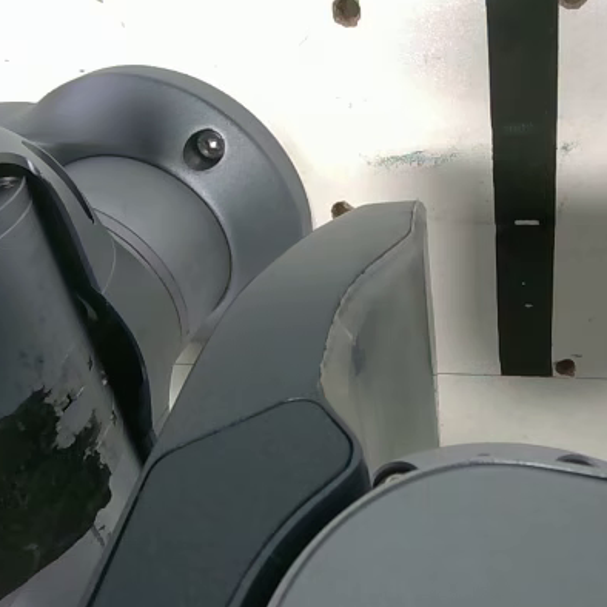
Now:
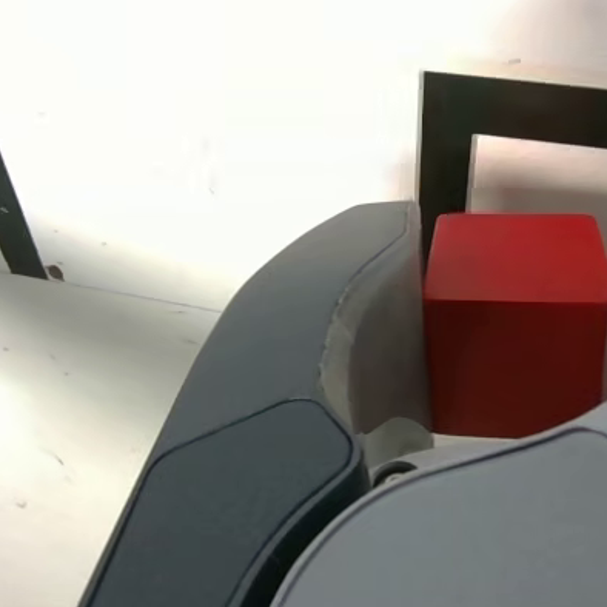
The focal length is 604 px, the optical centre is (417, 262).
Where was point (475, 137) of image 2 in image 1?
out of view
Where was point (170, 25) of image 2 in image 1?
out of view
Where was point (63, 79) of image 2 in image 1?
out of view
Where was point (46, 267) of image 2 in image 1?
[556, 362]
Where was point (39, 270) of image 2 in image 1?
[545, 367]
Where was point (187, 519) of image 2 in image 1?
on the gripper
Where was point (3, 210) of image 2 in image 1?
[528, 305]
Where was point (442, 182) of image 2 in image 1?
out of view
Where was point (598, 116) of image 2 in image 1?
out of view
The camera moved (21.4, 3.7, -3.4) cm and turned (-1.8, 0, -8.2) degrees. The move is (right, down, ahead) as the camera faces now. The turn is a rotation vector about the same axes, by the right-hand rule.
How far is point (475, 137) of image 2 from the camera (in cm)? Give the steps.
Same point in image 1: out of view, so can't triangulate
Depth ≈ 19.3 cm
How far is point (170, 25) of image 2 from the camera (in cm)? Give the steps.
Same point in image 1: out of view, so can't triangulate
Depth ≈ 19.5 cm
